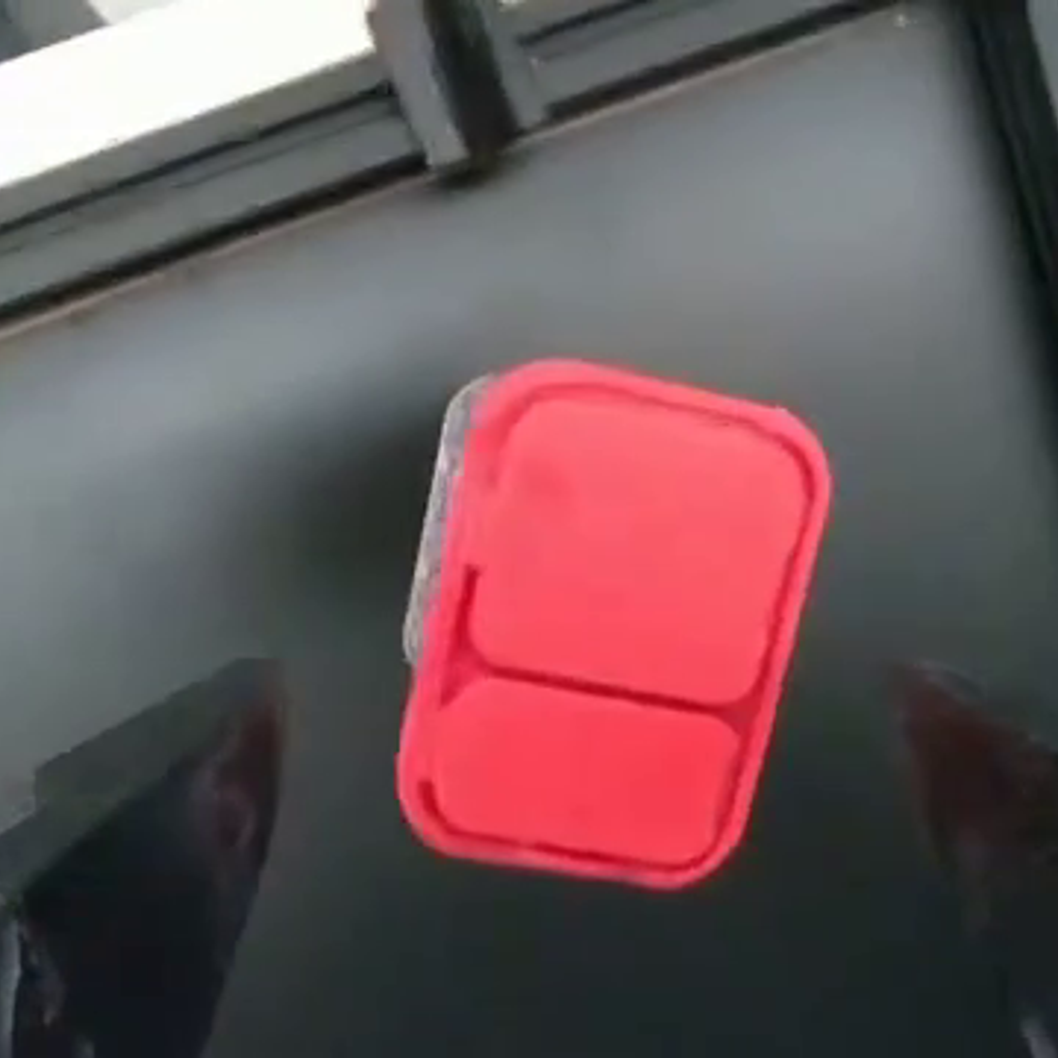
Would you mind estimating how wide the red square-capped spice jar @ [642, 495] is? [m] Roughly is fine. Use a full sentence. The width of the red square-capped spice jar @ [642, 495] is 0.05 meters.
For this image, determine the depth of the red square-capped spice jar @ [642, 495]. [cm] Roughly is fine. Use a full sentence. The range from the camera to the red square-capped spice jar @ [642, 495] is 12 centimeters.
